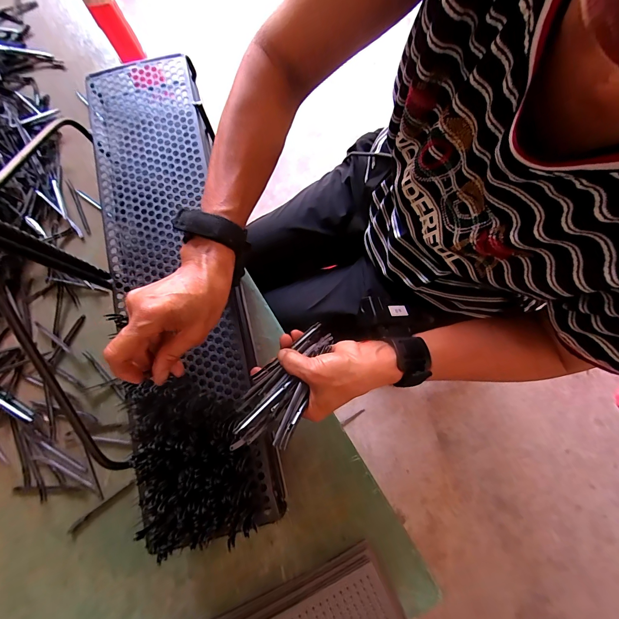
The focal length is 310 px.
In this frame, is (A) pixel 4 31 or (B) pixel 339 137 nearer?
(A) pixel 4 31

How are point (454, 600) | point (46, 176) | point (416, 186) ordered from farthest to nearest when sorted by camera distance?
1. point (454, 600)
2. point (46, 176)
3. point (416, 186)

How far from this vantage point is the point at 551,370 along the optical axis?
31.5cm

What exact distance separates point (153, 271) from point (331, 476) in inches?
13.65

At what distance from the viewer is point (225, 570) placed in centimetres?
39.5

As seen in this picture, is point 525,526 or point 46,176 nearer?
point 46,176

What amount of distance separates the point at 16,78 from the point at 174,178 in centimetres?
39.1

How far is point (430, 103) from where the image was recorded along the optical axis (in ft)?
0.841

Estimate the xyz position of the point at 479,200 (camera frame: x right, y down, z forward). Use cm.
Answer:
(14.6, -9.4, 26.8)

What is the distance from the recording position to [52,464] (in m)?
0.414

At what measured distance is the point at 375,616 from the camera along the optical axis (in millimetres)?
355

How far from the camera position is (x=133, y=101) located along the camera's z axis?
41.4 centimetres

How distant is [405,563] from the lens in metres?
0.388

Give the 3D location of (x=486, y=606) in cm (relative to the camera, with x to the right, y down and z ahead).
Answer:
(49.8, 83.6, 87.7)

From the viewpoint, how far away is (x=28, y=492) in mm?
409

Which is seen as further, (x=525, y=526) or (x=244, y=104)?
(x=525, y=526)

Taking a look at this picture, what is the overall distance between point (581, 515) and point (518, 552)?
21.1 cm

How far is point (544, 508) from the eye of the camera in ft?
3.014

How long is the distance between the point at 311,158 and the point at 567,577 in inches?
58.85

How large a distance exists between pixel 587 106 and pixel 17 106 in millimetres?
731

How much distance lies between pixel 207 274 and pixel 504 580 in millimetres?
1194

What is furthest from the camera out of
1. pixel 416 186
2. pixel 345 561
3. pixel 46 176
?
pixel 46 176

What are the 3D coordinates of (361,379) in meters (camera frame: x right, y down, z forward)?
(0.048, 0.065, 0.288)
